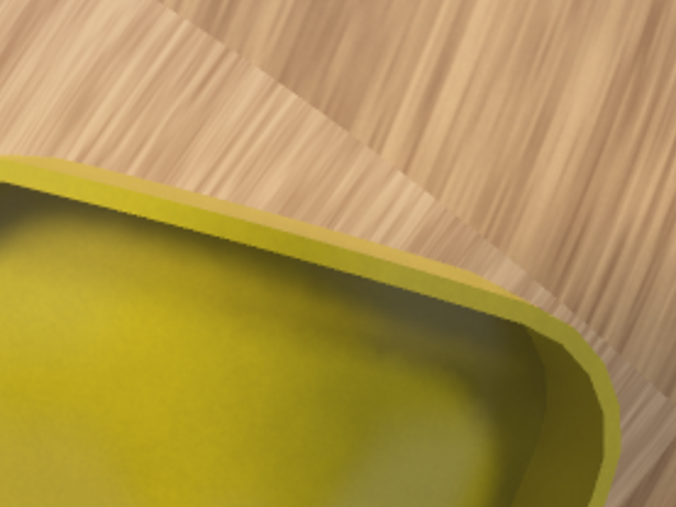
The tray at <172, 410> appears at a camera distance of 9 centimeters.
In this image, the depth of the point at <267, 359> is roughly 9 centimeters.
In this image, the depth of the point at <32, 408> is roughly 9 centimeters.
